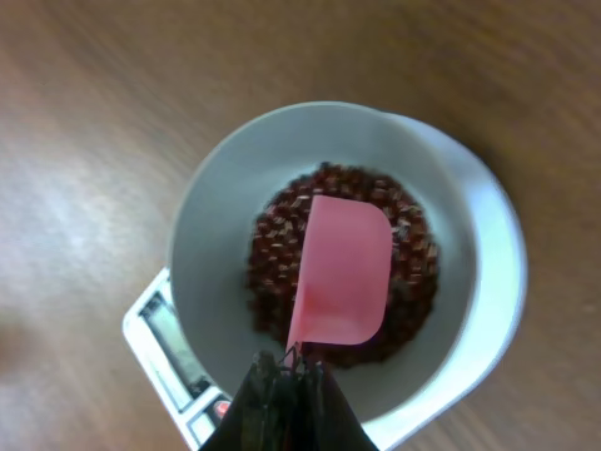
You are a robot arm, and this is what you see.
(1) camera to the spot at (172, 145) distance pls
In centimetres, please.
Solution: 28.6 centimetres.
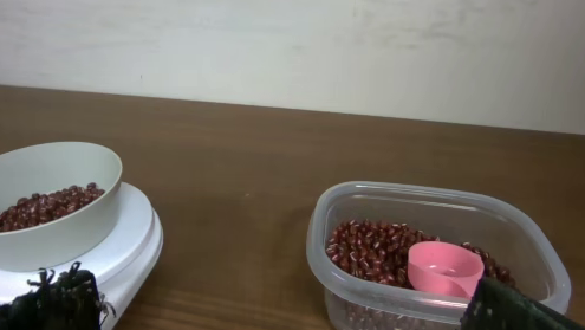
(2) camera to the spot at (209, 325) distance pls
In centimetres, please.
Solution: 28.2 centimetres.
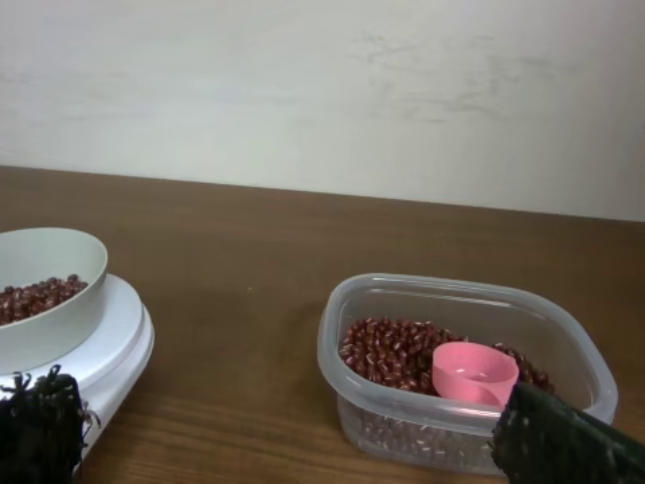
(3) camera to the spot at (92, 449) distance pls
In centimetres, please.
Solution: 26.1 centimetres.
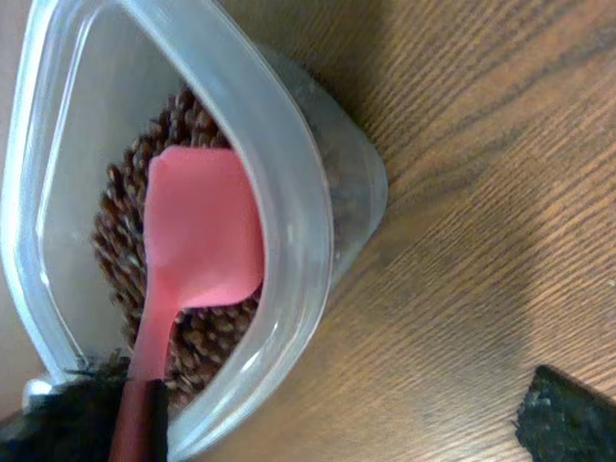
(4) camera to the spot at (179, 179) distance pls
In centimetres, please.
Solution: 12.3 centimetres.
